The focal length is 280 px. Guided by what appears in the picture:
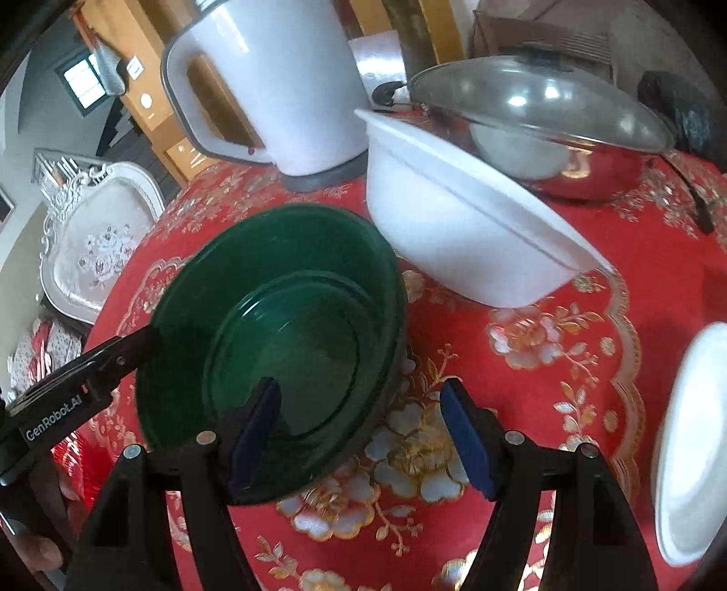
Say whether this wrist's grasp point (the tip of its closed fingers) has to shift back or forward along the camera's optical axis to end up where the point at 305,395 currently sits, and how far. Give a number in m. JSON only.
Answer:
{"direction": "forward", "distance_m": 0.033}

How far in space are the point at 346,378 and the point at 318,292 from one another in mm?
67

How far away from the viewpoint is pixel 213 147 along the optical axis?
230 millimetres

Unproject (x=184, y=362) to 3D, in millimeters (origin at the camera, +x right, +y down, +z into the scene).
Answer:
(-125, 37, 170)

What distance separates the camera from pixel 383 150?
0.320 ft

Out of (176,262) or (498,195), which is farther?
(176,262)

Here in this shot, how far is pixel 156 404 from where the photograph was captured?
0.13 m

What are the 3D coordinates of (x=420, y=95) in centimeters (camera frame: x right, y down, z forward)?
(5.3, -18.9, 19.2)

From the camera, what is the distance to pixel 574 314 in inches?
5.37

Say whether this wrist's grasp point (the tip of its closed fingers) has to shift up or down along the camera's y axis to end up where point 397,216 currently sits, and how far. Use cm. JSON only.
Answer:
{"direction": "up", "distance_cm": 7.4}

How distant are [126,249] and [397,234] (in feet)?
2.73

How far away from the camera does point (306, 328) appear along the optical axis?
189mm

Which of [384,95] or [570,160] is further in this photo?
[384,95]

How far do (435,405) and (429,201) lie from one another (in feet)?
0.34

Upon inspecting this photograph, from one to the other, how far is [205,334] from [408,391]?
15.1 centimetres

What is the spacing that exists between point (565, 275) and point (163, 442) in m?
0.21

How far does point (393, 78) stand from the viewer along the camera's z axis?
545 mm

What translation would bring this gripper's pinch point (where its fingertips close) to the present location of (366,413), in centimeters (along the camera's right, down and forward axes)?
(0.1, -0.1, -3.7)

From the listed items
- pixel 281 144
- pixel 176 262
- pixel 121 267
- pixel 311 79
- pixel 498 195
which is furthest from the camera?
pixel 121 267

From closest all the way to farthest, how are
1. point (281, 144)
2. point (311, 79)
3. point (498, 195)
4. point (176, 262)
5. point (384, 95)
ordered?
1. point (498, 195)
2. point (311, 79)
3. point (384, 95)
4. point (281, 144)
5. point (176, 262)

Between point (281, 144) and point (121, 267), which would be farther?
point (121, 267)

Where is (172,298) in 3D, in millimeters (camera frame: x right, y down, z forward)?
(-134, -8, 169)

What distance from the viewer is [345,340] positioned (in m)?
0.17

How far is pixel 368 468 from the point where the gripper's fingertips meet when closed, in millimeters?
48

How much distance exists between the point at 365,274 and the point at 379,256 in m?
0.04

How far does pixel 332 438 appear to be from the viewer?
3.47 inches

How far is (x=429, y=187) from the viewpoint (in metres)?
0.09
